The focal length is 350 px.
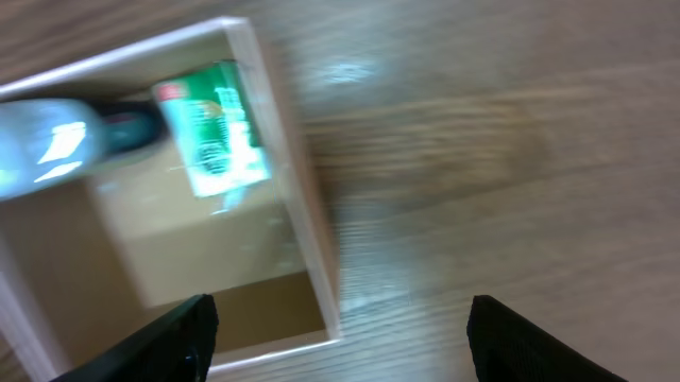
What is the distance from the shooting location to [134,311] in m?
0.306

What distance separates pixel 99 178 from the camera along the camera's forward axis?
28.4 centimetres

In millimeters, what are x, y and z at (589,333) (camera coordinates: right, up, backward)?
(232, -133, -314)

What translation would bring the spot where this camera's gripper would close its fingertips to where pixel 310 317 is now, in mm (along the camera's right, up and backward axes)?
(-19, -59, -157)

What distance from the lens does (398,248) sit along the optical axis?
297 mm

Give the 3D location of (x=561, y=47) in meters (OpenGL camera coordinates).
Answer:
(0.169, 0.107, -0.257)

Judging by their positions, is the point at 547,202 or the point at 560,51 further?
the point at 547,202

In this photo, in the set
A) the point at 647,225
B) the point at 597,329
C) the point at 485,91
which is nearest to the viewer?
the point at 485,91

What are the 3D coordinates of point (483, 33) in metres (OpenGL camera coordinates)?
(0.110, 0.117, -0.256)

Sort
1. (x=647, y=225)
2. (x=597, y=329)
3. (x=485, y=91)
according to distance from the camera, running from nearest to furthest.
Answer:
(x=485, y=91) → (x=647, y=225) → (x=597, y=329)

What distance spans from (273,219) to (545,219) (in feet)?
0.753

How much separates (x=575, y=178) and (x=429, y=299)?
0.158 meters

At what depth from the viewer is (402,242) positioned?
0.969ft

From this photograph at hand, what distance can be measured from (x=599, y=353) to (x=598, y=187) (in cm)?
16.3

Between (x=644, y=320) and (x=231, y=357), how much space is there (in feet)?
1.177

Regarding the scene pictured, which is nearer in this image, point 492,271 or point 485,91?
point 485,91

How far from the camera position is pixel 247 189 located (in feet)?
0.934

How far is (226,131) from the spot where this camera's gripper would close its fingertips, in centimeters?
18.7

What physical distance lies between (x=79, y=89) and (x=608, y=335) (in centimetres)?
46.2

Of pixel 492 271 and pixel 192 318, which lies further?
pixel 492 271

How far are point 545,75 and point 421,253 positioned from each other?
171 millimetres

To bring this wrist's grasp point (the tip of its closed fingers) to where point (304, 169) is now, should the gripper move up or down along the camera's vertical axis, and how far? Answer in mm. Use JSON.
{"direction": "up", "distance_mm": 51}

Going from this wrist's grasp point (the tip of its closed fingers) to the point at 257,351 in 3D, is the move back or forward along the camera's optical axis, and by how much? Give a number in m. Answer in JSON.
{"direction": "forward", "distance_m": 0.125}

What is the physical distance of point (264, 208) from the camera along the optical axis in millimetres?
289

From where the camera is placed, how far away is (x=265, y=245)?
29.7 cm

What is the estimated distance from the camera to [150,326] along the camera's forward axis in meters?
0.074

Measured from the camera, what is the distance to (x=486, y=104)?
0.878 feet
